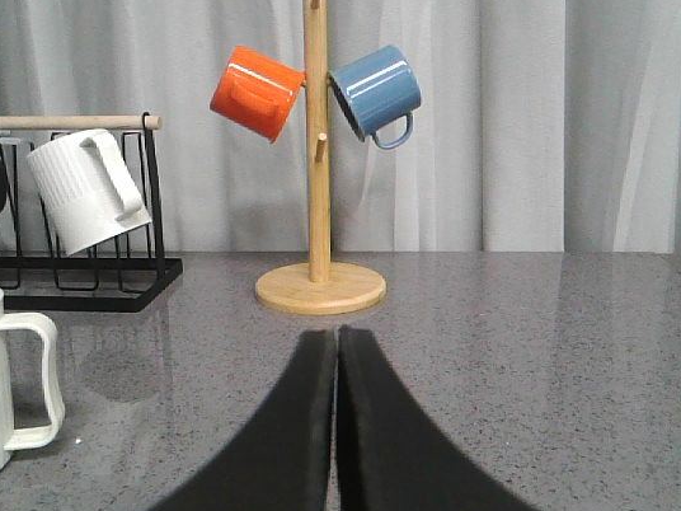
In this picture, how far from the camera is pixel x=168, y=359?
A) 22.9 cm
B) 49.5 cm
Answer: B
In this picture, how far from the camera is the wooden mug tree near x=319, y=162?
A) 134.3 cm
B) 62.4 cm
Answer: B
In this picture, how far from the camera is pixel x=344, y=281?
A) 93.0 cm
B) 65.8 cm
C) 186.1 cm
D) 131.6 cm
Answer: B
In this picture, how far from the camera is pixel x=235, y=375?
A) 46.3 cm
B) 99.9 cm
Answer: A
